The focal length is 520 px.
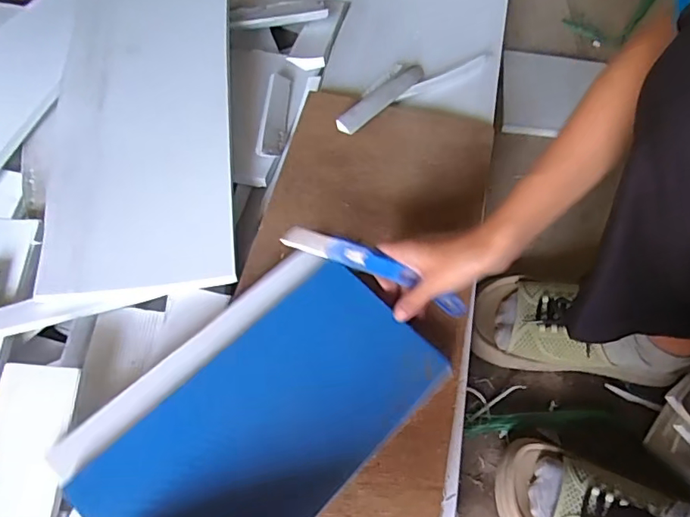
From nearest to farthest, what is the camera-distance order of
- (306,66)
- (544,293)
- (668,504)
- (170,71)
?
(668,504), (544,293), (170,71), (306,66)

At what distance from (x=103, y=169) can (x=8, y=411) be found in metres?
0.262

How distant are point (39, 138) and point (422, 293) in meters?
0.483

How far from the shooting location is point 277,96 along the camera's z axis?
664 millimetres

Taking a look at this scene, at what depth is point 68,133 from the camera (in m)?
0.604

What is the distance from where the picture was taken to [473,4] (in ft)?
2.443

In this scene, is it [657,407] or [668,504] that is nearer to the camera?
[668,504]

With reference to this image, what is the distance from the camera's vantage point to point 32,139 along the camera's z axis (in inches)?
24.67

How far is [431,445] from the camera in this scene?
449 millimetres

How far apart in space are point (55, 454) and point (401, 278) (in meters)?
0.314

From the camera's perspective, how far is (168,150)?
598mm

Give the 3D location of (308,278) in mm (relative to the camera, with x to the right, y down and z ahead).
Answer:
(-33, 18, 484)

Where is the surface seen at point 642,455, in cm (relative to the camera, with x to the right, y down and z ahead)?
(30.5, 20.2, 51.7)

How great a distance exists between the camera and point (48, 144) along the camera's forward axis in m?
0.611

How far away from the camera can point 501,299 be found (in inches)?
22.78

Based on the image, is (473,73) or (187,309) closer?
(187,309)

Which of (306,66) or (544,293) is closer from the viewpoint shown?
(544,293)

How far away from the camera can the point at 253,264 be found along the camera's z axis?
53.0 centimetres

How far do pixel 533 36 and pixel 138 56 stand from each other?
57.9 cm

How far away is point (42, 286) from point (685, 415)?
63.0 cm

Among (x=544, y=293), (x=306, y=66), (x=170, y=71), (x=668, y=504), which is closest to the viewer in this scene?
(x=668, y=504)

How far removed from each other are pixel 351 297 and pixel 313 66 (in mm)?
360

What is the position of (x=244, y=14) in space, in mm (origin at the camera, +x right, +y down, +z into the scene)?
(-138, -338, 736)
